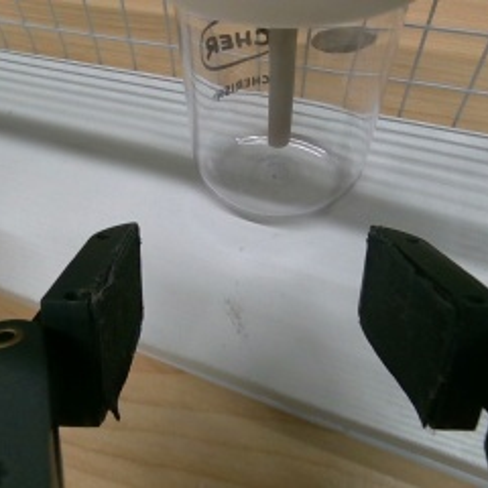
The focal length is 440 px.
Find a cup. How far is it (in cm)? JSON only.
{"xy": [285, 84], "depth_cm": 12.9}
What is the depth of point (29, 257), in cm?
18.0
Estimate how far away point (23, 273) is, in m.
0.175
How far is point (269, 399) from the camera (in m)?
0.146
